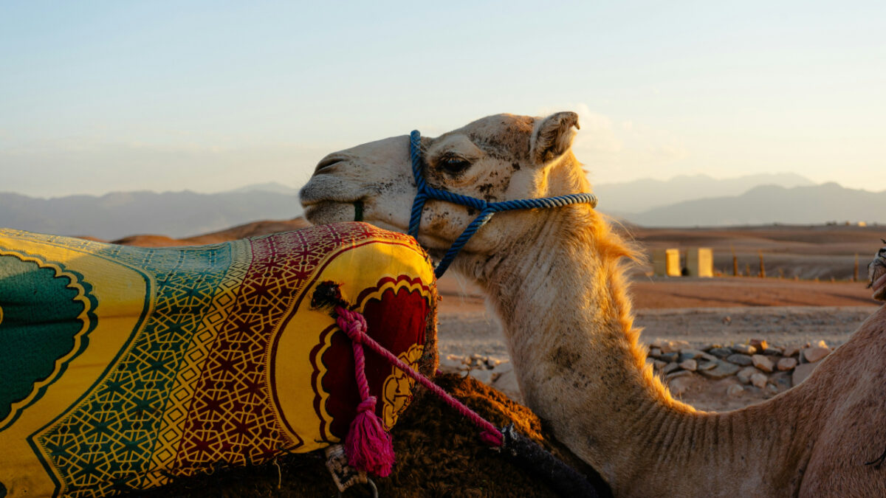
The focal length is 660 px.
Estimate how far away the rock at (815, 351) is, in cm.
671.5
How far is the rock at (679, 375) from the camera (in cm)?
693.8
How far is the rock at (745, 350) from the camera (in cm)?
717.8
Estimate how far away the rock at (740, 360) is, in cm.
704.3
